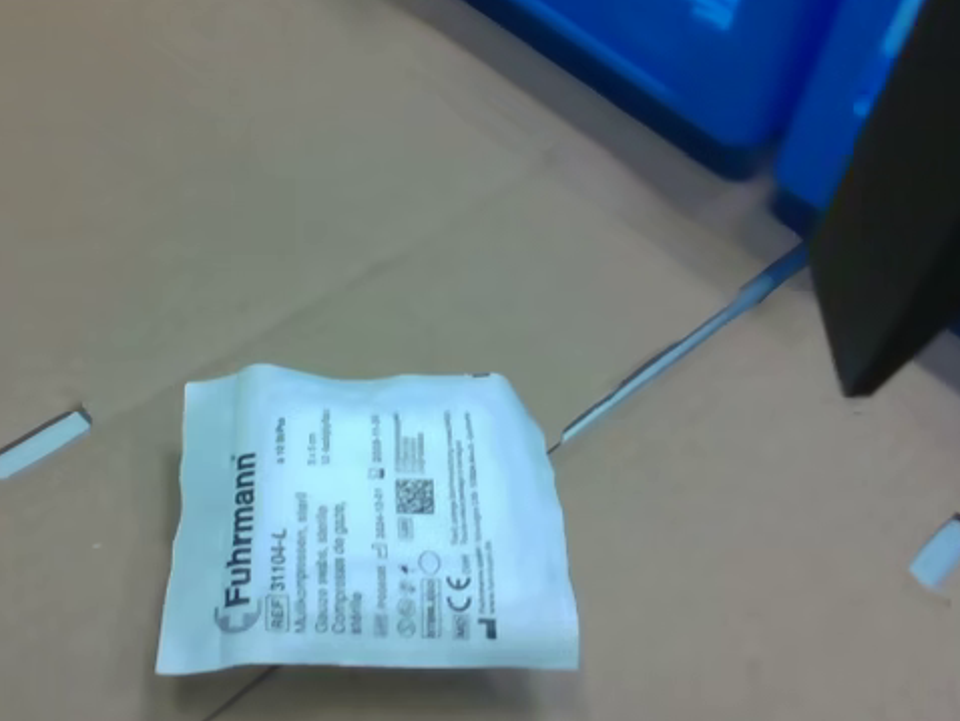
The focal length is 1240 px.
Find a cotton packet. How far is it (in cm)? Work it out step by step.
Pixel: (370, 523)
Endpoints: (179, 520), (560, 514)
Size in pixels = √((560 − 179)² + (520 − 514)²) = 381 px
Real size ≈ 8.3 cm
Depth = focal length × real size / size in pixels = 1240 × 8.3 / 381 = 27.0 cm
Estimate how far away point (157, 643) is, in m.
0.270
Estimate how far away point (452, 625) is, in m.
0.254
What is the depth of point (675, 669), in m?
0.283
